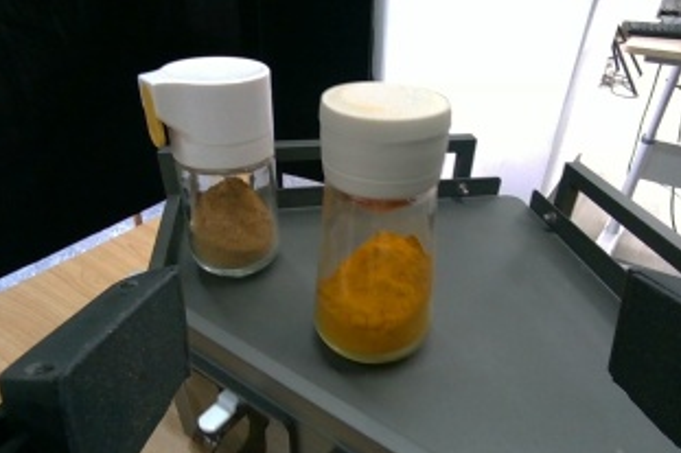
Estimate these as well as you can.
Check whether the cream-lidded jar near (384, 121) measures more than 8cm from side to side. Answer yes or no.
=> no
